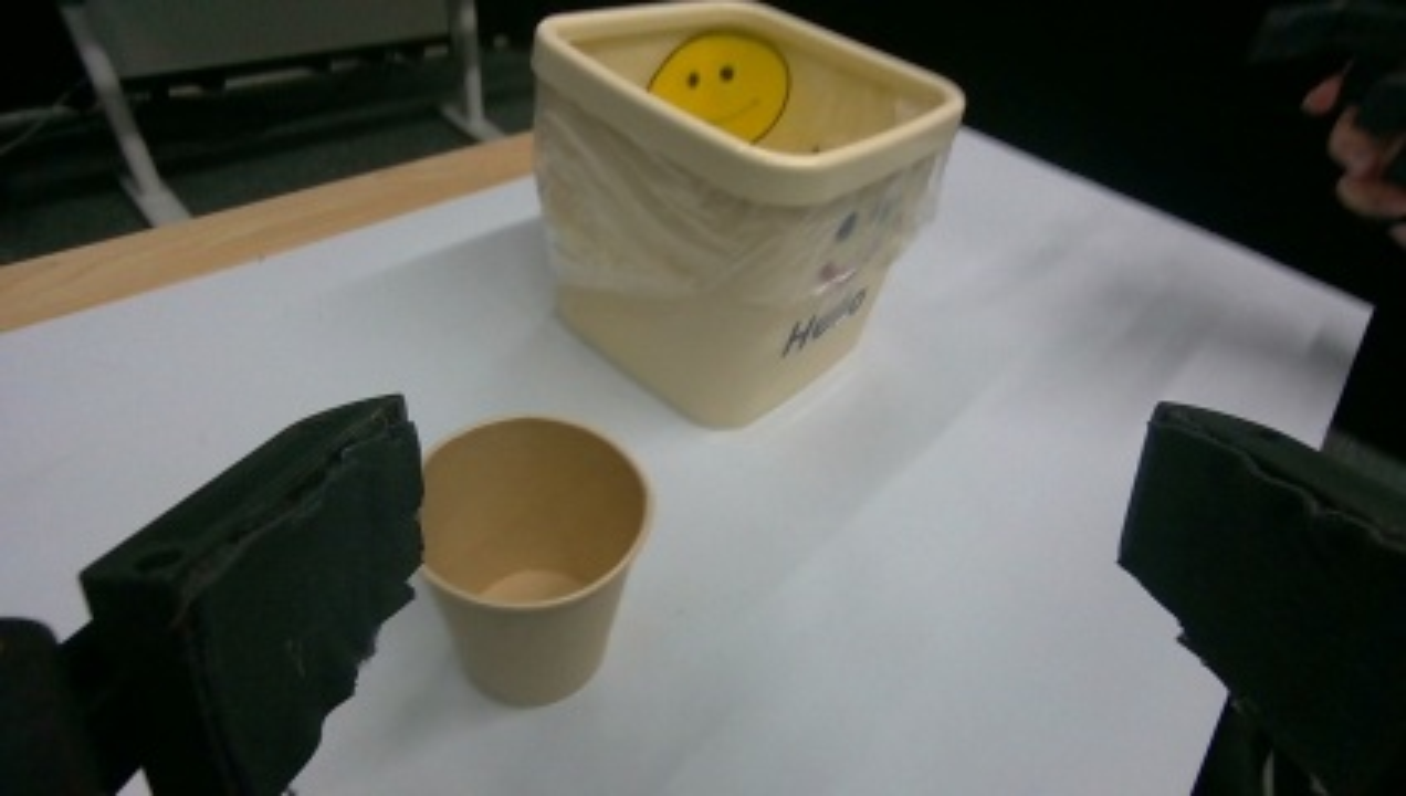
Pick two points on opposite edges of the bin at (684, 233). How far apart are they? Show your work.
Physical span ≈ 18.7 cm
Edges: (534, 133), (884, 275)
Span in the image = √((884 − 534)² + (275 − 133)²) = 378 px
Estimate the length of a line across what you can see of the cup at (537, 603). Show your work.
Physical span ≈ 9.6 cm
Edges: (537, 419), (537, 704)
Span in the image = 704 − 419 = 285 px
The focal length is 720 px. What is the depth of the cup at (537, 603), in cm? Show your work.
Distance from the camera = focal length × physical span / span in the image = 720 × 9.6 / 285 = 24.3 cm
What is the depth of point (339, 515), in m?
0.07
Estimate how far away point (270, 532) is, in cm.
6.3
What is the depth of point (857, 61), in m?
0.37
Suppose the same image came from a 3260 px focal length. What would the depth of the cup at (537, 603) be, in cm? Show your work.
Distance from the camera = focal length × physical span / span in the image = 3260 × 9.6 / 285 = 109.8 cm
